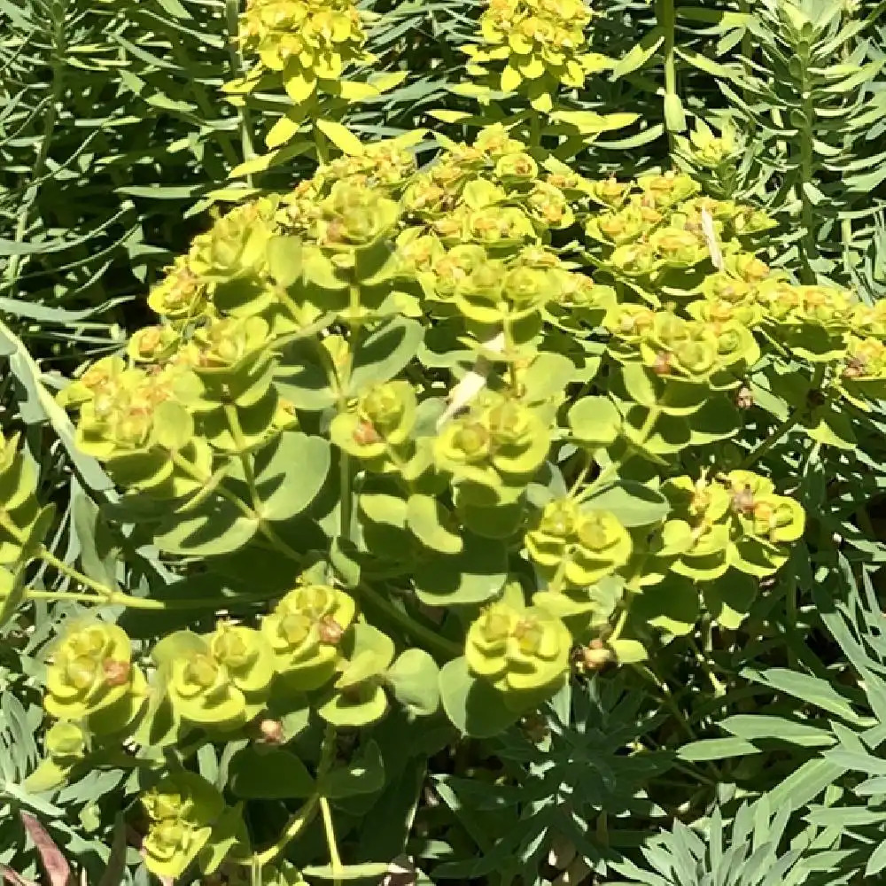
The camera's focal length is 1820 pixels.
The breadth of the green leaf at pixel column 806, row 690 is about 7 mm.
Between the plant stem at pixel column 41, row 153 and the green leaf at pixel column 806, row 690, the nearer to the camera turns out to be the green leaf.
